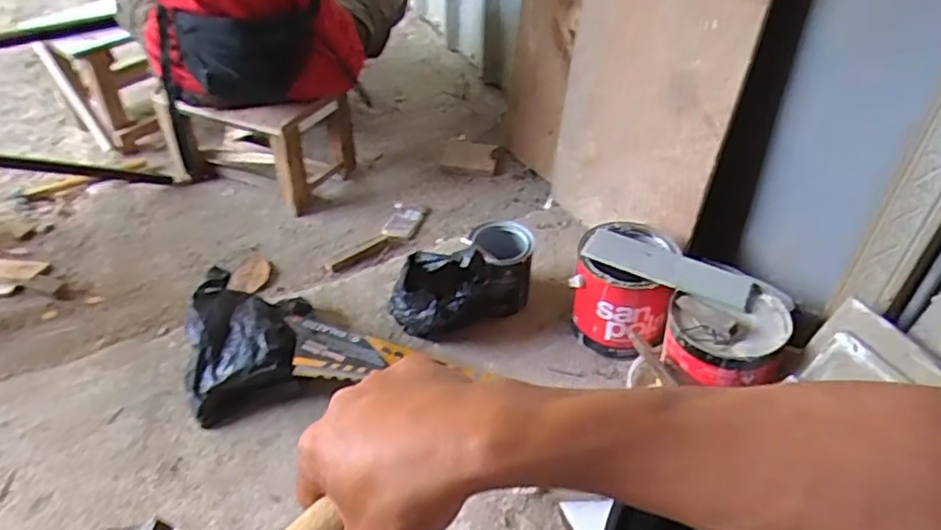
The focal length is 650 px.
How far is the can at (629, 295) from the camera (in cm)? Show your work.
Edge pixels: (624, 221), (624, 358)
Real size ~ 21.5 cm
Apparent size = 358 - 221 = 137 px
Distance = focal length * real size / apparent size = 650 * 21.5 / 137 = 102.0 cm
